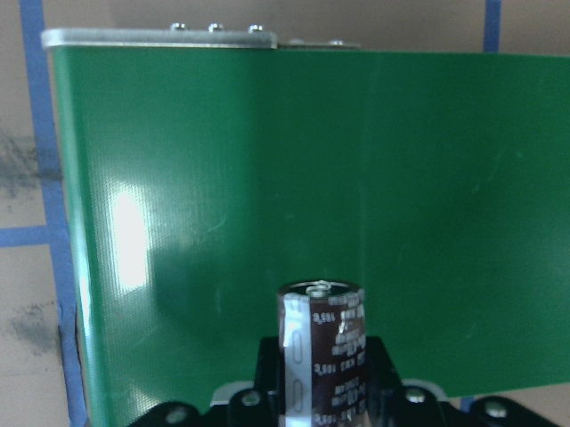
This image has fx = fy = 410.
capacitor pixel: (322, 347)
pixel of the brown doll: not in the image
